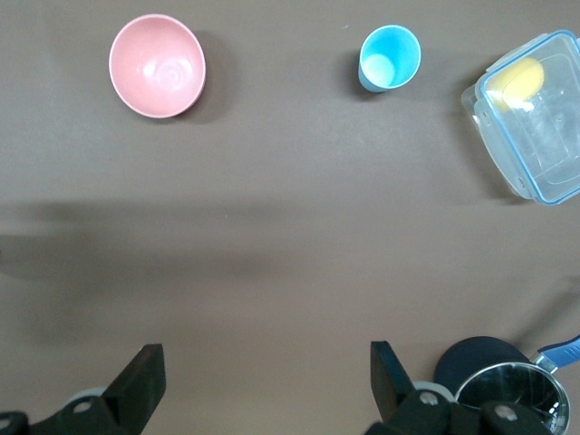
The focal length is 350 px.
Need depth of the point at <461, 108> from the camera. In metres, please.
0.522 m
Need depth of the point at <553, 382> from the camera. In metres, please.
0.493 m
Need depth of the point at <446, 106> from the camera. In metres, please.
0.523 m
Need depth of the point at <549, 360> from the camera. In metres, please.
0.503 m
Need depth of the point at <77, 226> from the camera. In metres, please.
0.570 m
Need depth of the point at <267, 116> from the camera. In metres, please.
0.533 m
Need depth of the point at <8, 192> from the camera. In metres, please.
0.564 m
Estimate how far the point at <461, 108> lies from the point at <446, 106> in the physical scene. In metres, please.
0.023 m
